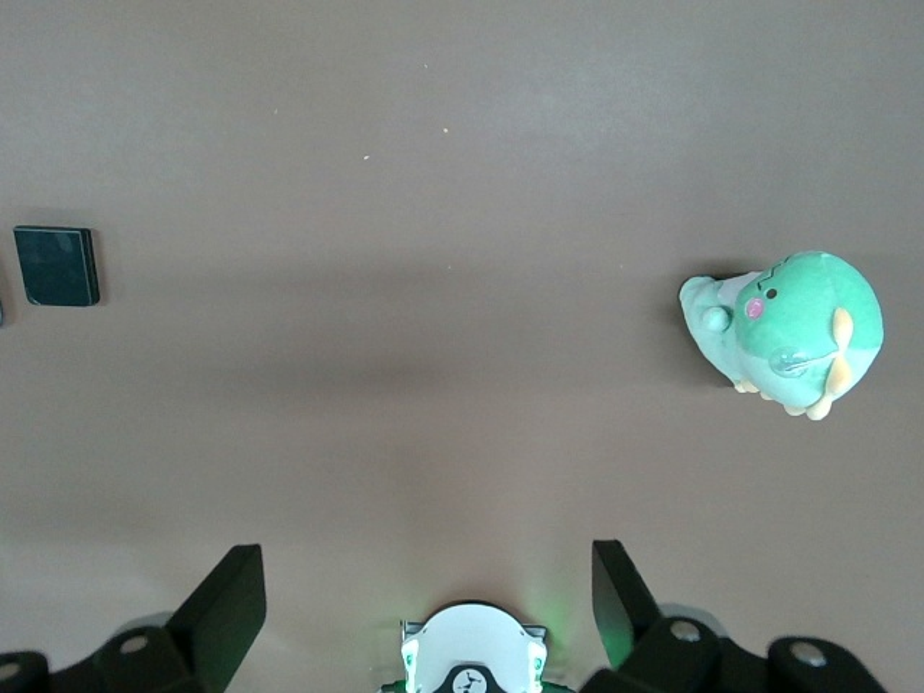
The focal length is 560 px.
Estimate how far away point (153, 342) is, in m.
0.63
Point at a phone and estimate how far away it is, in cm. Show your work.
Position in the image: (57, 266)
Edges: (56, 227), (56, 305)
Size in pixels = 305 - 227 = 78 px
Physical size: about 8.4 cm
Distance from the camera = focal length * physical size / size in pixels = 560 * 8.4 / 78 = 60.3 cm
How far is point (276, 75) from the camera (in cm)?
53.8
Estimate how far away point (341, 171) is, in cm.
56.2
